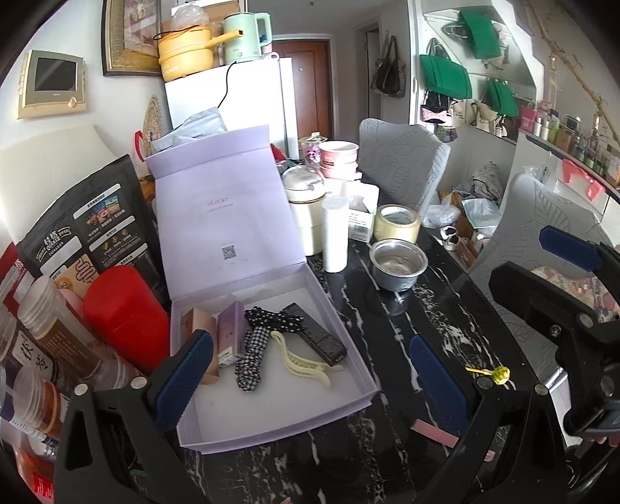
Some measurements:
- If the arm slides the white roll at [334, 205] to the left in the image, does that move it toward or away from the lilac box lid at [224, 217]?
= toward
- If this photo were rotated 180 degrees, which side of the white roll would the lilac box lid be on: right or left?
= right
